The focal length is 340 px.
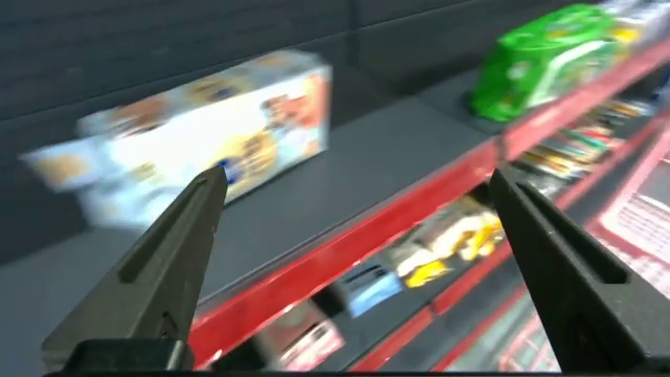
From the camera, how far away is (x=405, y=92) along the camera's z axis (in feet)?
1.673

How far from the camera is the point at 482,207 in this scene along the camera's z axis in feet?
2.685

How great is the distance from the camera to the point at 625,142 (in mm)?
1085

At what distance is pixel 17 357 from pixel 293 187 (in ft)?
0.815

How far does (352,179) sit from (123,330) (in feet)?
1.001

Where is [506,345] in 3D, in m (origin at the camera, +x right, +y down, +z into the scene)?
(0.528, 0.475, 1.071)

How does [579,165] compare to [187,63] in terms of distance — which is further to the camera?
[579,165]

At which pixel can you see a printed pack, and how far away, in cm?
[199, 136], 27.6 cm

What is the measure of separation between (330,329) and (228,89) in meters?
0.471

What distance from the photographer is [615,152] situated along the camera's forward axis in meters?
1.046

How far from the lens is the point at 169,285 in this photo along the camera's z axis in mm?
83

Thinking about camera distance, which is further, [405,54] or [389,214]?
[405,54]

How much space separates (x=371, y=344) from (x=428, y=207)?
378 millimetres

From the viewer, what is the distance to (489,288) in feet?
3.650

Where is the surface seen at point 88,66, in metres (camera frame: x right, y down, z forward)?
(-0.284, -0.145, 0.387)

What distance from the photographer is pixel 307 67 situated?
13.07 inches

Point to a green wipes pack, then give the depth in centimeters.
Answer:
(539, 58), 37.9 centimeters

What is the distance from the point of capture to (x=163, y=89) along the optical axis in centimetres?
44.3

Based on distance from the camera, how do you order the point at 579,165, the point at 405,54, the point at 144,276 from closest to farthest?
the point at 144,276, the point at 405,54, the point at 579,165
